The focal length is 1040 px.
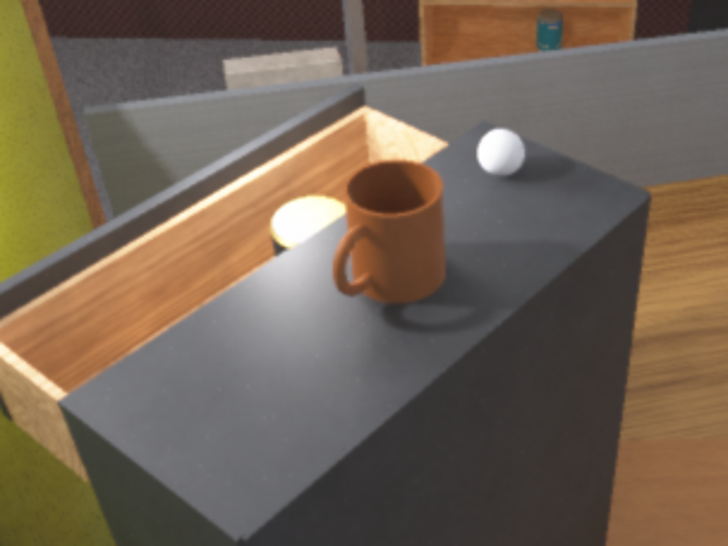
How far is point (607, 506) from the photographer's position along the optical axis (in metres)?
1.15

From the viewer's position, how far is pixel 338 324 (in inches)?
30.87

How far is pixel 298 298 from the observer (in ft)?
2.66

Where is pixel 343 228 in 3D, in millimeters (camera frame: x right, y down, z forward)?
(-16, -37, 876)

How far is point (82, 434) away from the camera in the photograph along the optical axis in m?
0.75

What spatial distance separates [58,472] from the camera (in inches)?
48.03

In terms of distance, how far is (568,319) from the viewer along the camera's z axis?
0.86m

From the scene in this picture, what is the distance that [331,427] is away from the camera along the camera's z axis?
70.4cm

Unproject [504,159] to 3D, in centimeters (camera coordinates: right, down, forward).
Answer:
(12.1, -9.8, 89.2)

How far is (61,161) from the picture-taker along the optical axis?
1.56m

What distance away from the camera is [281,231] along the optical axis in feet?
3.00

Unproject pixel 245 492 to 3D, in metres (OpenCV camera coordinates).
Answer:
(-0.075, 0.140, 0.668)
